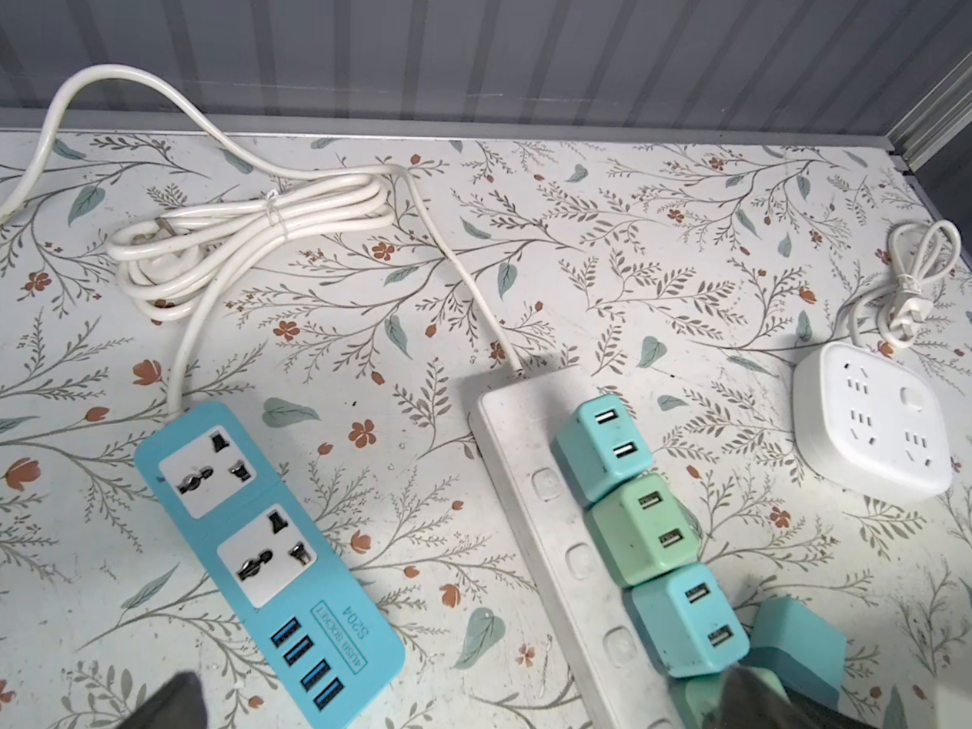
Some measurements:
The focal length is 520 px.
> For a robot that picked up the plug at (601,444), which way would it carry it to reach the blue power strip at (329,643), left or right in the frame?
left
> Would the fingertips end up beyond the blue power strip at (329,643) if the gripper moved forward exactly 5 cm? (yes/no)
no
